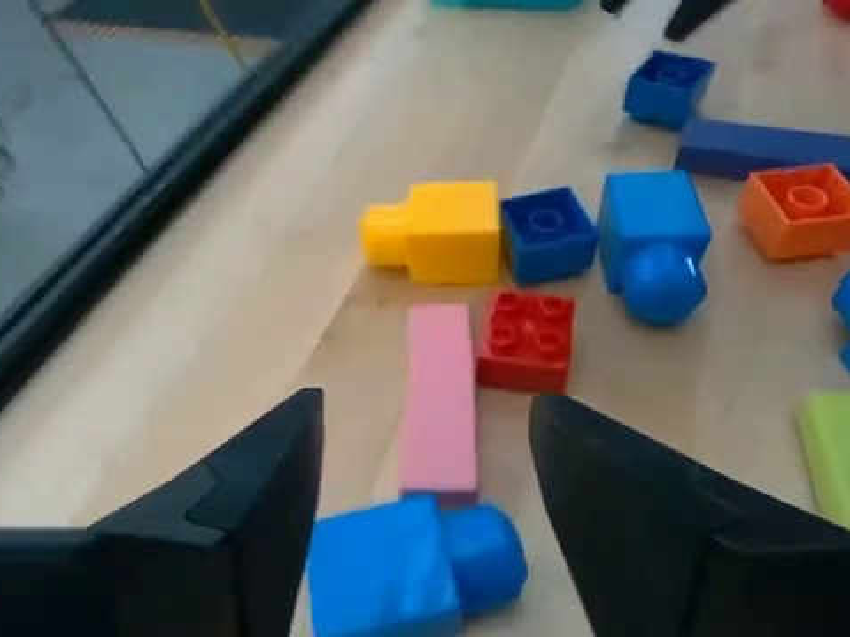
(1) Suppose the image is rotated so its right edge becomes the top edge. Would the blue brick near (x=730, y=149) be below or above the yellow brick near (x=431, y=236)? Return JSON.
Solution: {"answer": "above"}
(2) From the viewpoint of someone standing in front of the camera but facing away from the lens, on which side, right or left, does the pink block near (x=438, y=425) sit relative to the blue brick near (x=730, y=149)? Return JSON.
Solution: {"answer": "left"}
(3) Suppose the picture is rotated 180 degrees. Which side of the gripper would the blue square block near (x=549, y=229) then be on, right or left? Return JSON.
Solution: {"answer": "left"}
